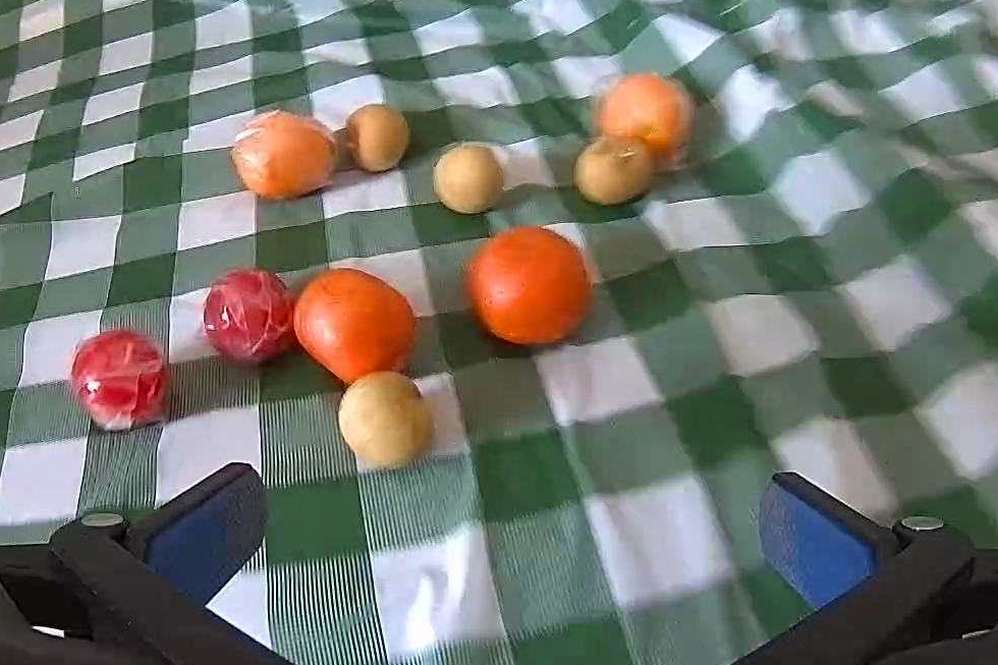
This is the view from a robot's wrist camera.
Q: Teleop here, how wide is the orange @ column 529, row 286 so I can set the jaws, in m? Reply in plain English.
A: Looks like 0.038 m.
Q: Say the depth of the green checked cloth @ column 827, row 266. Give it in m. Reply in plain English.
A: I'd estimate 0.261 m.
